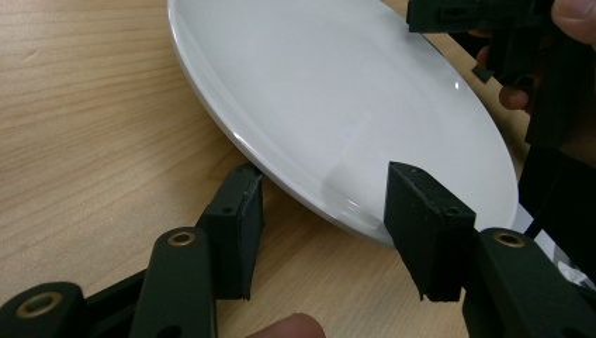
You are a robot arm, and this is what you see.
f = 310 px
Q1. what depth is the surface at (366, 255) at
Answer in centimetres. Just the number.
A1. 14.3

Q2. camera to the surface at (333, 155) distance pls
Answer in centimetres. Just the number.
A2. 15.0

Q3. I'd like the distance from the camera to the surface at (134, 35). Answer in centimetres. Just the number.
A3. 14.9

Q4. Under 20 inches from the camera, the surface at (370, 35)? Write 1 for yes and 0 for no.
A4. 1

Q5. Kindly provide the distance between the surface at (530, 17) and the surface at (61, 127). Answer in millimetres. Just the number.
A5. 254

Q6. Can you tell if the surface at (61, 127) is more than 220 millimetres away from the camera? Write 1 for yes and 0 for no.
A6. 0

